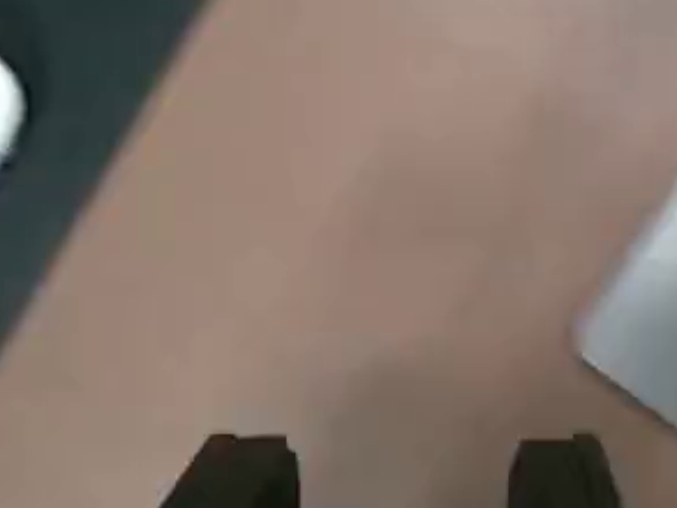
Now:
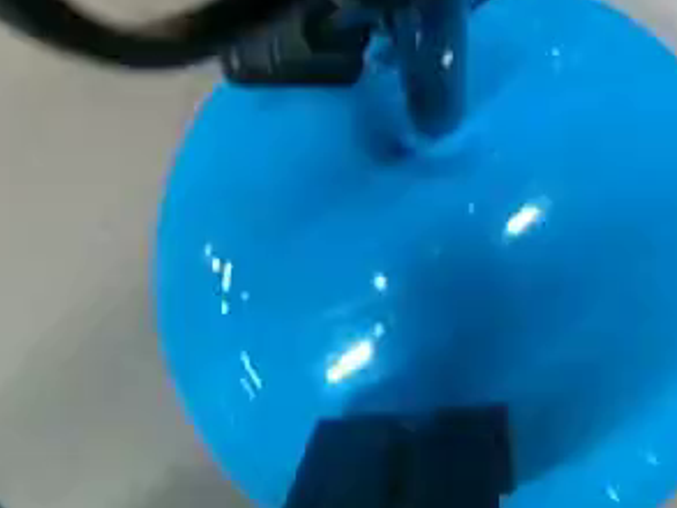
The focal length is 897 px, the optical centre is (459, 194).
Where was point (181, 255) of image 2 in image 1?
out of view
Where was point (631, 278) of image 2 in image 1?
out of view
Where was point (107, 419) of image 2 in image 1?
out of view
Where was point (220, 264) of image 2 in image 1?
out of view
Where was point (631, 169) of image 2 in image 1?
out of view
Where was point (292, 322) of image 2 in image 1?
out of view
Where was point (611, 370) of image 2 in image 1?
out of view
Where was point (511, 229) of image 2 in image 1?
out of view
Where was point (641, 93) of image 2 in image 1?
out of view
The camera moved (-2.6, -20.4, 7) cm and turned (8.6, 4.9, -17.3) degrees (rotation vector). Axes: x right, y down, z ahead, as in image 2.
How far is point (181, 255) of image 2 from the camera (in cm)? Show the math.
Same point in image 1: out of view, so can't triangulate
Depth ≈ 19.7 cm
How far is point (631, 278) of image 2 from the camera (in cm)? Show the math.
Same point in image 1: out of view, so can't triangulate
Depth ≈ 19.4 cm
